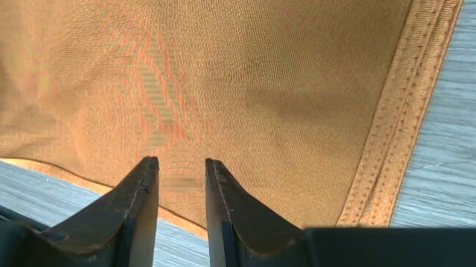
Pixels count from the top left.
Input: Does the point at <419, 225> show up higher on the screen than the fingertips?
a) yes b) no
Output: b)
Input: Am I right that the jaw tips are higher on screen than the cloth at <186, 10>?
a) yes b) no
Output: b)
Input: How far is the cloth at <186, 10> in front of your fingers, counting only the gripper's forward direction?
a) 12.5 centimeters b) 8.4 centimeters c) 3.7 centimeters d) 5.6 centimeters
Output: d)
